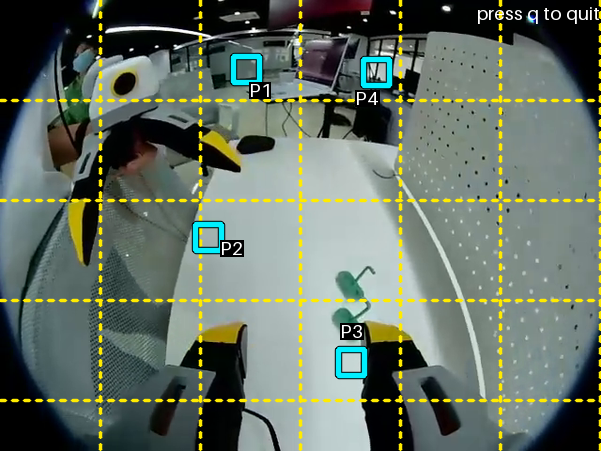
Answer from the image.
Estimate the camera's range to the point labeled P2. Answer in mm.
Estimated at 284 mm.

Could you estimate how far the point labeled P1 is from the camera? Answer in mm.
It's about 4238 mm away.

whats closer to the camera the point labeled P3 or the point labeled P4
That would be the point labeled P3.

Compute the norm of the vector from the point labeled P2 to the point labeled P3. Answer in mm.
Approximately 264 mm.

